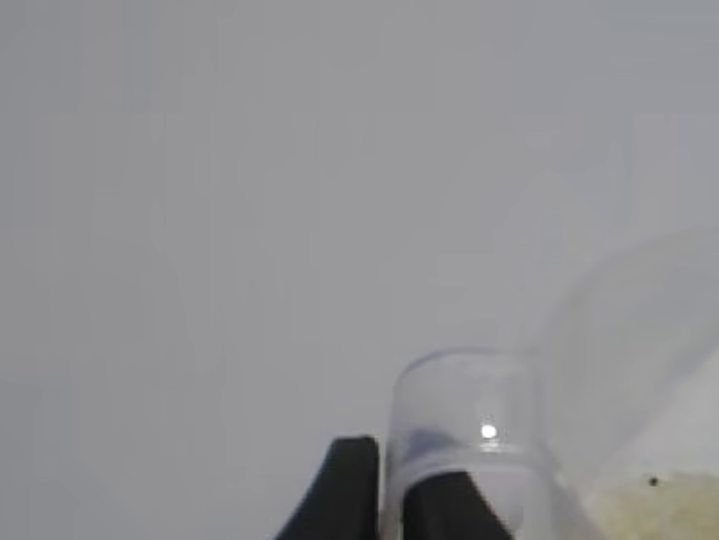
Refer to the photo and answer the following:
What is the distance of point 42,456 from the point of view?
1.203ft

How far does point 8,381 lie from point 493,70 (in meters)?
0.26

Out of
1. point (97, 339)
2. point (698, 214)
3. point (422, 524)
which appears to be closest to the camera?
point (422, 524)

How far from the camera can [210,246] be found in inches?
15.99

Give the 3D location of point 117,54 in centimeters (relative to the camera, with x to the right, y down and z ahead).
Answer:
(-10.8, -9.6, 42.0)

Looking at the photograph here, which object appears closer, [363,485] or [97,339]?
[363,485]

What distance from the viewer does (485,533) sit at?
93mm

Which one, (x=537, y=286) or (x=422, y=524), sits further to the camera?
(x=537, y=286)

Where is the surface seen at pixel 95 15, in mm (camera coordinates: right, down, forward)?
(-117, -113, 422)

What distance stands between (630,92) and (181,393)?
0.27 meters

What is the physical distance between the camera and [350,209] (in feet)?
1.39

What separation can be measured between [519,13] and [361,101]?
98mm

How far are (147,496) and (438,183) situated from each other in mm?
190

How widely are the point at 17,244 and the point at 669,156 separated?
1.037 ft

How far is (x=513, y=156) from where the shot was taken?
1.481 feet

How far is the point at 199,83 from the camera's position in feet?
1.39

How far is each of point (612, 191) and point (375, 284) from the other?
13.5 centimetres

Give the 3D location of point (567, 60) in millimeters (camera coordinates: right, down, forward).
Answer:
(106, -106, 470)

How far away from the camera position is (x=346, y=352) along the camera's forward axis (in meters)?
0.41

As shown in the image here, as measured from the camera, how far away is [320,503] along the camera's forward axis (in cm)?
9.9

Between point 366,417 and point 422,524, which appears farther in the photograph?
point 366,417

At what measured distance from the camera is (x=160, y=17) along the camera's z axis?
0.43 m

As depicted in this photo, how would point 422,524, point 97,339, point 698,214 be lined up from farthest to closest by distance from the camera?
point 698,214
point 97,339
point 422,524
